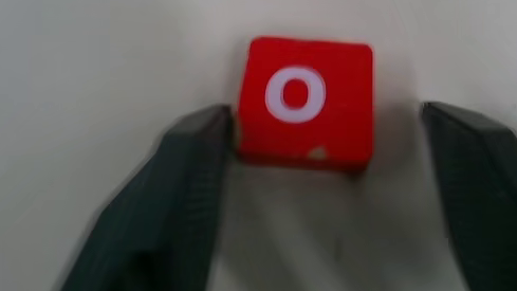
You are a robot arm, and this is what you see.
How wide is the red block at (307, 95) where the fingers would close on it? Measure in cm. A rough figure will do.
3 cm
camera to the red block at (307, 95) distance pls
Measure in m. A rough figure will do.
0.10 m
